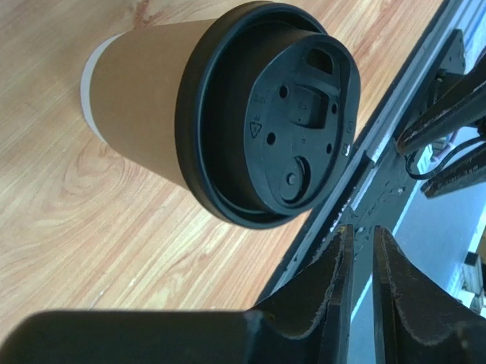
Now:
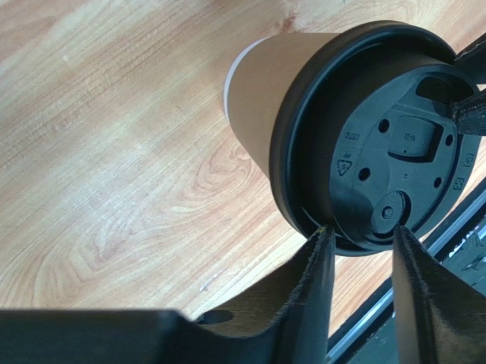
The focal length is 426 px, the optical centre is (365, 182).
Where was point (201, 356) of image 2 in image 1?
on the gripper
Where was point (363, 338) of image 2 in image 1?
hidden
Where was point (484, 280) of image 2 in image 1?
[363, 249]
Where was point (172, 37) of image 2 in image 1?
[8, 22]
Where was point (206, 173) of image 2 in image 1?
[74, 177]
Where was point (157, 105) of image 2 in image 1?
[0, 102]
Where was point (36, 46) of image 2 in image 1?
out of view
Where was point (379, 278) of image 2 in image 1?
[272, 264]
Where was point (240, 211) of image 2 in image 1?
[119, 214]
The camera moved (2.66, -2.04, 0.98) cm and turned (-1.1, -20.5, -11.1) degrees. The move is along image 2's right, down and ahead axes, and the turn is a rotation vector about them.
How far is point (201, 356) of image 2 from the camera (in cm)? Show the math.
Match in image 1: it moves with the camera, so can't triangulate
Depth: about 3.9 cm
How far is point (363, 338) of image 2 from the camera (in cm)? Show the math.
Match in image 1: hidden, so can't triangulate
Depth: about 35.3 cm
